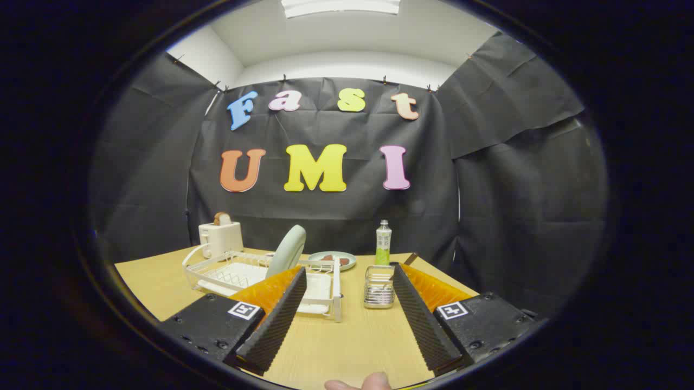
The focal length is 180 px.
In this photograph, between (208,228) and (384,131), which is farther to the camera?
(384,131)

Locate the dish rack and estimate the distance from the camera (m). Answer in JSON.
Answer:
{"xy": [217, 270], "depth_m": 0.397}

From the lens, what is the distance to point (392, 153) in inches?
39.52

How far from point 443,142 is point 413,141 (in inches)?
9.11

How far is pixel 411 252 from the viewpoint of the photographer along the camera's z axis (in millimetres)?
945

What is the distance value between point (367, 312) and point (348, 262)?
373mm

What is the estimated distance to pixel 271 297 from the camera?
3.41 inches

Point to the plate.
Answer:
(287, 250)

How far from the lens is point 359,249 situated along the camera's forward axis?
0.936 m

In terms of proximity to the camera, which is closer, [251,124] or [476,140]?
[476,140]

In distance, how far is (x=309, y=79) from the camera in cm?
101.2

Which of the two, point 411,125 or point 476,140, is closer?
point 476,140

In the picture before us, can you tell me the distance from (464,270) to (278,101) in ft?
5.840

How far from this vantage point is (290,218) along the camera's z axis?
92.2cm

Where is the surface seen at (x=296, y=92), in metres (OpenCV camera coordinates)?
(-0.404, -0.885, 0.989)

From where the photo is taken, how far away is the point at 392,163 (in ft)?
3.270

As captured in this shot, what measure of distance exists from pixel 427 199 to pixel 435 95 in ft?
3.282

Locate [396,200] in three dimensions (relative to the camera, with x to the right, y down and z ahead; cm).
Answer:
(25.4, 0.9, 97.8)

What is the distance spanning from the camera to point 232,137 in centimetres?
92.0

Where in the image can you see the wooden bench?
(336, 346)

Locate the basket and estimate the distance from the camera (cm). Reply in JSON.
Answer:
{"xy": [379, 287], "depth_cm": 33.4}
